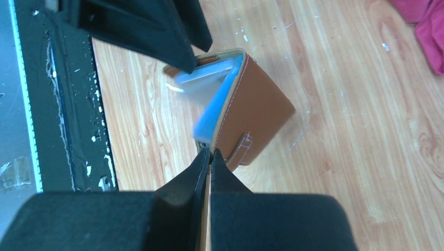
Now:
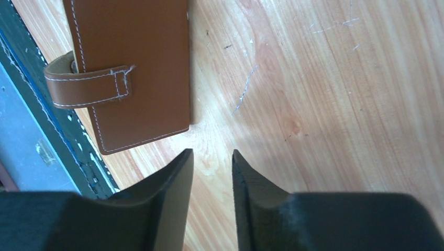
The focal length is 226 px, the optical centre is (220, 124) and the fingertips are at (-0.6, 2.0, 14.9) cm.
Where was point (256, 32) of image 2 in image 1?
[312, 107]
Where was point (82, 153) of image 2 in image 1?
[87, 178]
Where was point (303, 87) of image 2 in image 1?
[336, 142]
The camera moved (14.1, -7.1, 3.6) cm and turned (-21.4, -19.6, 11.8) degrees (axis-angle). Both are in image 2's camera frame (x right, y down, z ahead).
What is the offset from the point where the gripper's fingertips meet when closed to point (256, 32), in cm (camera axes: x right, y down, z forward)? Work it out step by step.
Same point in image 1: (312, 107)
Lens distortion: small
Corrected for the turn = (312, 107) rotated by (21.4, 19.6, -11.8) degrees = (427, -41)
Disparity in x = 427 - 256 = 171 px
Pixels from centre = 427 - 220 = 207 px
Depth = (focal length * move right - pixels from centre * move ahead) / disparity = (226 * 14.1 - 207 * 3.6) / 171 = (3186.6 - 745.2) / 171 = 2441.4 / 171 = 14.3 cm
Right of the camera = (x - centre x) * depth / focal length = (256 - 220) * 14.3 / 226 = 2.3 cm
Down from the camera = (y - centre y) * depth / focal length = (32 - 124) * 14.3 / 226 = -5.8 cm
From the fingertips = (right, down, depth) - fingertips = (2.3, -5.8, 14.3) - (-0.6, 2.0, 14.9) = (2.9, -7.8, -0.6) cm
Would the fingertips close on that exact spot? no
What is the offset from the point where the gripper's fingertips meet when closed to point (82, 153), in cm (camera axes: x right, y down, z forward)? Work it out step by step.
Same point in image 1: (87, 178)
Lens distortion: small
Corrected for the turn = (87, 178) rotated by (21.4, 19.6, -11.8) degrees = (183, 106)
Disparity in x = 183 - 82 = 101 px
Pixels from centre = 183 - 220 = -37 px
Depth = (focal length * move right - pixels from centre * move ahead) / disparity = (226 * 14.1 - (-37) * 3.6) / 101 = (3186.6 - (-133.2)) / 101 = 3319.8 / 101 = 32.9 cm
Right of the camera ~ -20.3 cm
Down from the camera ~ 4.4 cm
From the fingertips = (right, down, depth) - fingertips = (-20.3, 4.4, 32.9) - (-0.6, 2.0, 14.9) = (-19.7, 2.4, 18.0) cm
Would the fingertips close on that exact spot? no
